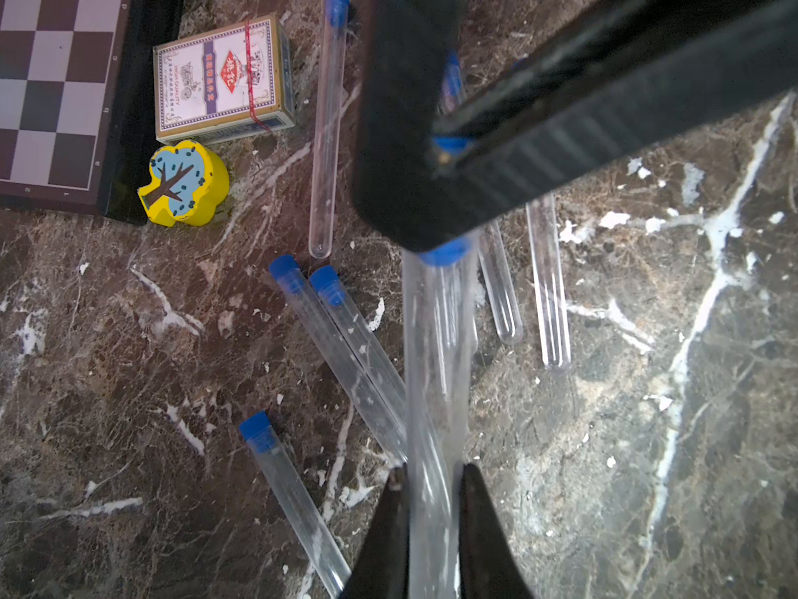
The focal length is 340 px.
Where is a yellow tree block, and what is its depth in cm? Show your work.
Pixel: (184, 194)
Opposite edges: (149, 171), (221, 201)
Apparent span = √((221 − 149)² + (201 − 171)²) = 78 px
Actual span ≈ 4.9 cm
Distance from the camera = focal length × actual span / apparent span = 340 × 4.9 / 78 = 21.4 cm
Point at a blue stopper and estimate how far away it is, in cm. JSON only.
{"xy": [323, 279], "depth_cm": 19.7}
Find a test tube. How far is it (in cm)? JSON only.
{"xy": [257, 431], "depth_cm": 19.9}
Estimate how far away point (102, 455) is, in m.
0.228
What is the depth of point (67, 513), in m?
0.230
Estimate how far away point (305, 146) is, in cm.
21.8
